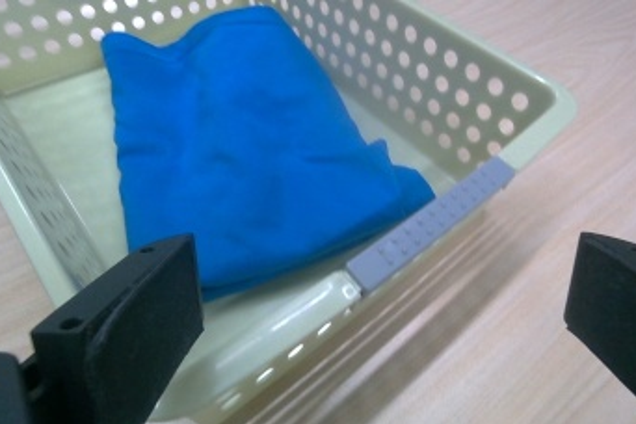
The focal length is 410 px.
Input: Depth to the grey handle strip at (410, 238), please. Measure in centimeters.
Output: Approx. 12.8 cm
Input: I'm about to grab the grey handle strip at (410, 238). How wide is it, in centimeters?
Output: Approx. 1.1 cm
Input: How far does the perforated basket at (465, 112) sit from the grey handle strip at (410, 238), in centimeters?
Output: Approx. 12.9 cm
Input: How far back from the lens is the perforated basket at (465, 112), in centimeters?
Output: Approx. 22.7 cm
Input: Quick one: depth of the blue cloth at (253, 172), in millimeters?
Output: Approx. 212 mm
